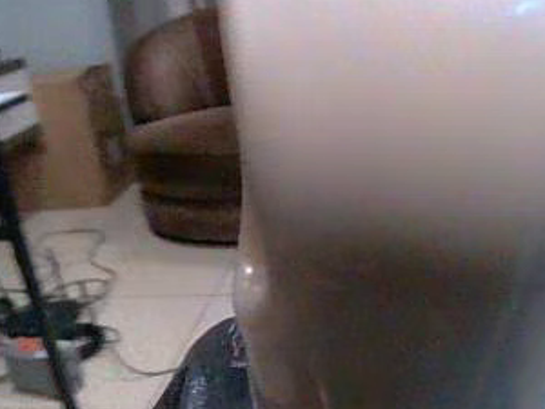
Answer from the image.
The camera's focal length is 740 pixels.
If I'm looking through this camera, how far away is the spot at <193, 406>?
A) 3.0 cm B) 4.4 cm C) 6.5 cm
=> C
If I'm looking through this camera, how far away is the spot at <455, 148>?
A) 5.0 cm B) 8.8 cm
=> A
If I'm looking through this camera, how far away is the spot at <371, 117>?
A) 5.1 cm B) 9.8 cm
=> A
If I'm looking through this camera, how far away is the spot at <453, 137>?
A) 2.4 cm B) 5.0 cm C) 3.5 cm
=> B
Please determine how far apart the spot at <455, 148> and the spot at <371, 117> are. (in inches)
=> 0.2 in.
